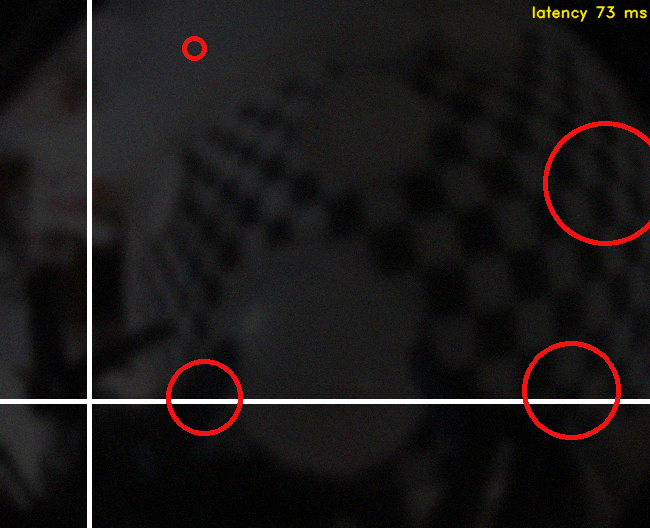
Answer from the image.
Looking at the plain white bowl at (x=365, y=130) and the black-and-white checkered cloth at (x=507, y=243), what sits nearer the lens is the black-and-white checkered cloth.
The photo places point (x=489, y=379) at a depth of 17.0cm.
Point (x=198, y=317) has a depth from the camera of 34.2cm.
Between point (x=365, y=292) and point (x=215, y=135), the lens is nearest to point (x=365, y=292).
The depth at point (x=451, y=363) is 18.9cm.
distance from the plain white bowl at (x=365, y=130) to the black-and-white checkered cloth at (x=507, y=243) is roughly 18.7cm
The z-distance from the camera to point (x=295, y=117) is 29.7cm.
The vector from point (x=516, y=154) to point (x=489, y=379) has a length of 21.6cm.
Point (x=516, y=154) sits 17.0cm from the camera.
